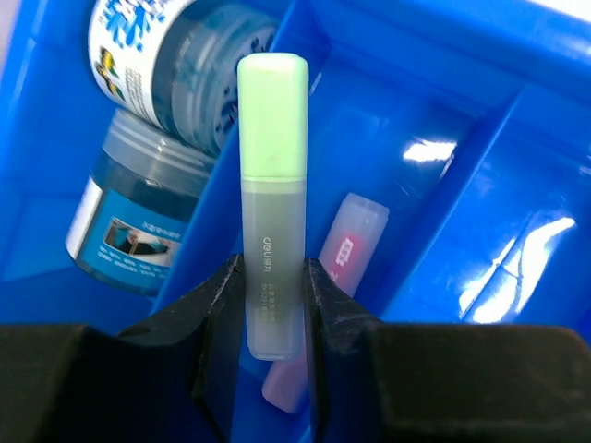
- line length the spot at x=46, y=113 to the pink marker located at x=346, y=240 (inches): 5.6
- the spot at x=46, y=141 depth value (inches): 6.4
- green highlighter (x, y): x=272, y=203
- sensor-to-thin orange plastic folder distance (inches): Not in the image
